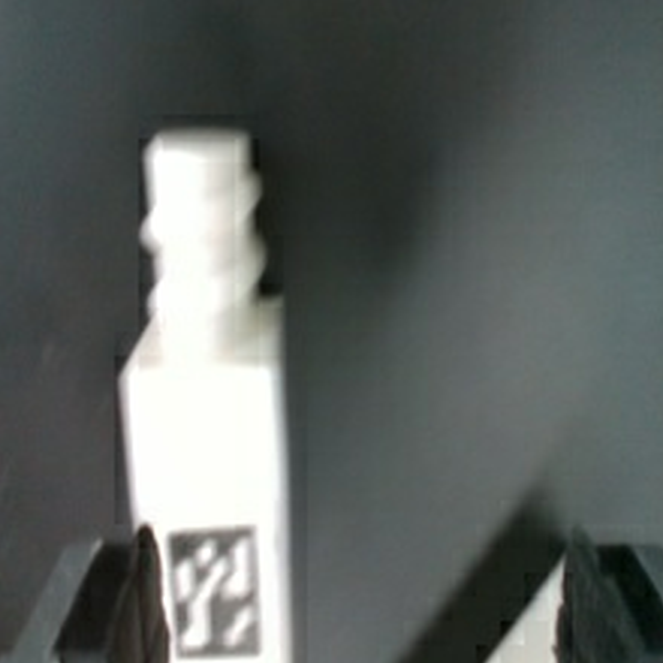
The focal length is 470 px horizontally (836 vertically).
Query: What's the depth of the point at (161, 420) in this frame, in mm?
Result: 98 millimeters
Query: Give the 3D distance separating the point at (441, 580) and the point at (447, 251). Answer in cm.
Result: 5.7 centimeters
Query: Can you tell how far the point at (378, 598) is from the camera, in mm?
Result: 144 millimeters
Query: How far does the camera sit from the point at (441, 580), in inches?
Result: 5.7 inches
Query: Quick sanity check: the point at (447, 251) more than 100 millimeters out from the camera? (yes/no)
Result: Yes
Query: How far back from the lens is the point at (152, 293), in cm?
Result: 12.3 centimeters
